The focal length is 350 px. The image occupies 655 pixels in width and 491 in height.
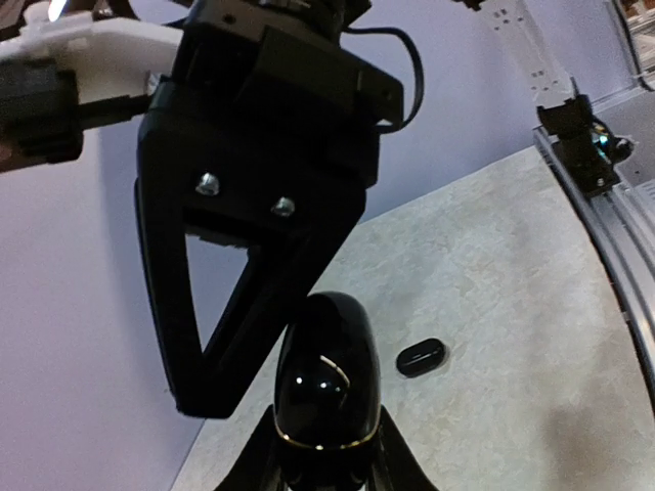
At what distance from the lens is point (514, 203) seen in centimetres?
53.5

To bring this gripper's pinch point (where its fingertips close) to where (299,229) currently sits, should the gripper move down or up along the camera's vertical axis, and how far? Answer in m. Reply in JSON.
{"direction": "up", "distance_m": 0.056}

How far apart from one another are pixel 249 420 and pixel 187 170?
562 millimetres

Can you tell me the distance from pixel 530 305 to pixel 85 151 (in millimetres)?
849

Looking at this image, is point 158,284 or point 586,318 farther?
point 586,318

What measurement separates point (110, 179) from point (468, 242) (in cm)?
72.2

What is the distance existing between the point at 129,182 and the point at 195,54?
740mm

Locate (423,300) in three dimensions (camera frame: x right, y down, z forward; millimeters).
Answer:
(150, 90, 511)

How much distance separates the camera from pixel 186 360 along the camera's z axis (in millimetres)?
85

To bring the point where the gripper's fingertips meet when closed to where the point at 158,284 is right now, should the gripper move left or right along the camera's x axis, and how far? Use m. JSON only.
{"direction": "left", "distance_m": 0.042}

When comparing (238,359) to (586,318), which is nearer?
(238,359)

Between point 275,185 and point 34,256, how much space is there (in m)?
0.637

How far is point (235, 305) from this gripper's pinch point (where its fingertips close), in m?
0.043

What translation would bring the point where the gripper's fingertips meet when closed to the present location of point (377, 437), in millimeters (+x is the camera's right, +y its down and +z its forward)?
(12, -7, -21)

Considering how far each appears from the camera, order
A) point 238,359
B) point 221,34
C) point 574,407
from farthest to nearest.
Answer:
point 574,407
point 238,359
point 221,34

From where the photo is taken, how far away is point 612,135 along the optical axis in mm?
442

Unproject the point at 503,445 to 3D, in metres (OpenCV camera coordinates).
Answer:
(0.172, 0.197, 0.266)

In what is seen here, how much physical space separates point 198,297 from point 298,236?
706 millimetres

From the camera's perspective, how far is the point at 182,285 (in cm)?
8.3

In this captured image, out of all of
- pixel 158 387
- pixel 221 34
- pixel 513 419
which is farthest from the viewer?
pixel 158 387

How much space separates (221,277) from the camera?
0.805 meters

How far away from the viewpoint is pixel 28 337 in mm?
422

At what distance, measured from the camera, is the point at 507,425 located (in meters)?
0.280

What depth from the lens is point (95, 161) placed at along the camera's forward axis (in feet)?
2.073

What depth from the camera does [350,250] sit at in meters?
0.789

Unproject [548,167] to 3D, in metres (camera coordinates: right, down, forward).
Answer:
(0.408, -0.134, 0.539)

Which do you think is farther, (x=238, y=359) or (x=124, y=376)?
(x=124, y=376)
